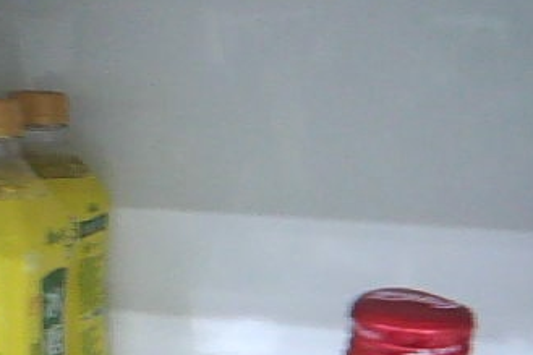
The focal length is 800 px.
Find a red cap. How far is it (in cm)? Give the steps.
Pixel: (410, 334)
Endpoints: (351, 339), (469, 348)
Size in the image = sqrt((469 - 351)^2 + (348 - 339)^2) = 118 px
Physical size ≈ 2.4 cm
Depth = focal length * physical size / size in the image = 800 * 2.4 / 118 = 16.3 cm
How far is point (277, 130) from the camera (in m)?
0.426
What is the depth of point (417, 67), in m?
0.401
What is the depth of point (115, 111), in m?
0.441
